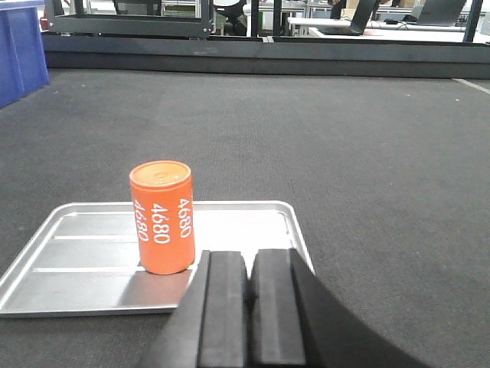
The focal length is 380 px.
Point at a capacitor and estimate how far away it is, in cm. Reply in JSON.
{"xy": [162, 217], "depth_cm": 28.0}
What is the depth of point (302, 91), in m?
0.825
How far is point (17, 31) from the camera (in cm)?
69.8
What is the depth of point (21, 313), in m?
0.259
